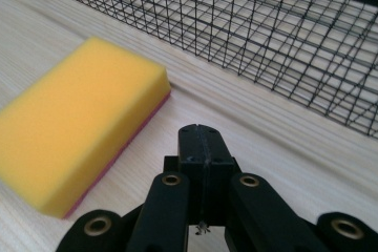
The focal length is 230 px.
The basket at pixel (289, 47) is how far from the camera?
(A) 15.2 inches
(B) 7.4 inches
B
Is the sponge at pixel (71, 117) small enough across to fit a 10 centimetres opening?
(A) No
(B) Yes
B
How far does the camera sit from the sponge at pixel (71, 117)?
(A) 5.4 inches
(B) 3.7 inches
A
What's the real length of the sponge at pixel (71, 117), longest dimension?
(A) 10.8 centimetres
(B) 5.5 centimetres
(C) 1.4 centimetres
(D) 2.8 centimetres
A
